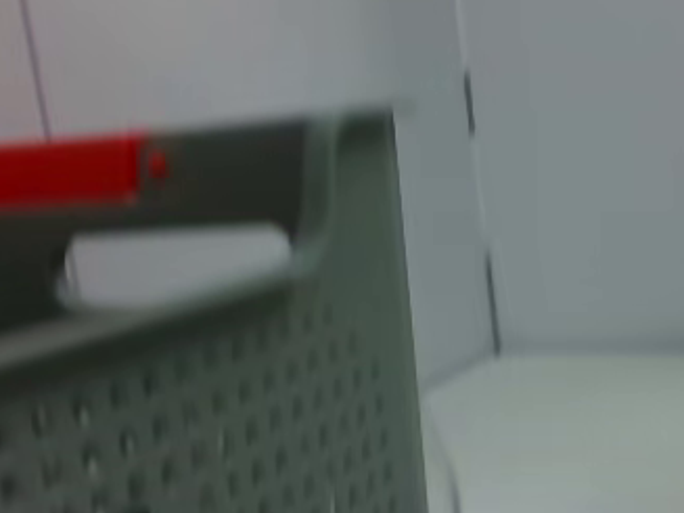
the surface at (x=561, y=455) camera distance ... 66 cm
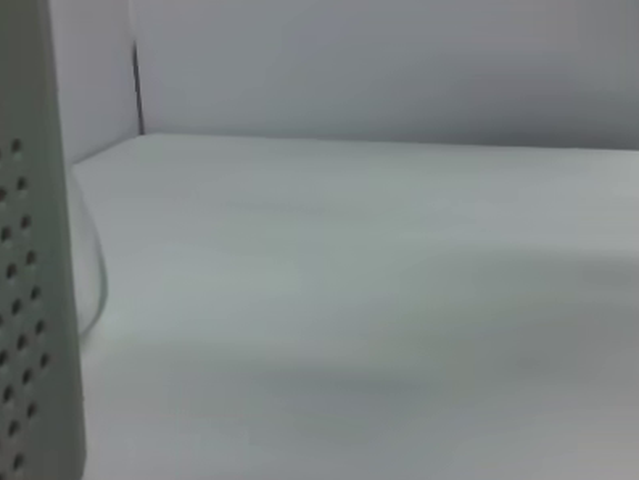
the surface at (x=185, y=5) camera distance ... 79 cm
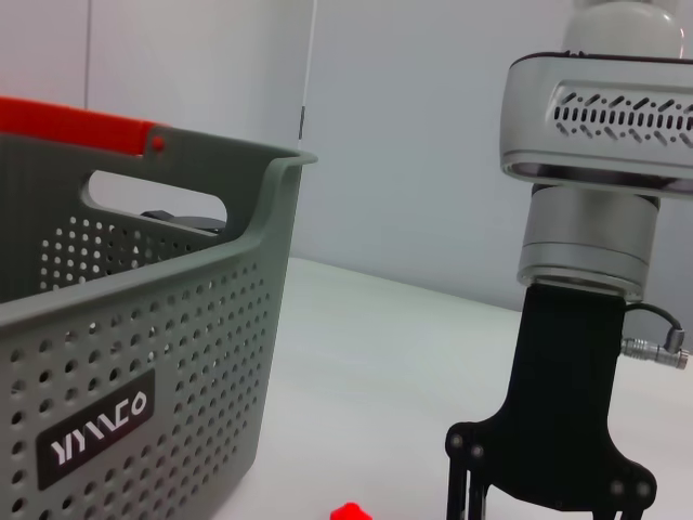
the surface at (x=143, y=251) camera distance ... 44 cm
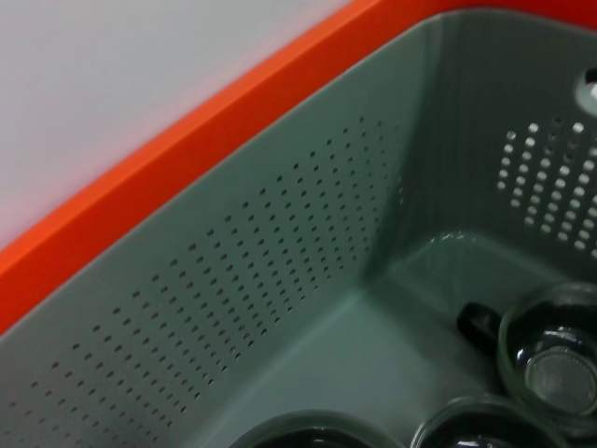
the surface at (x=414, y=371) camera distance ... 33 cm
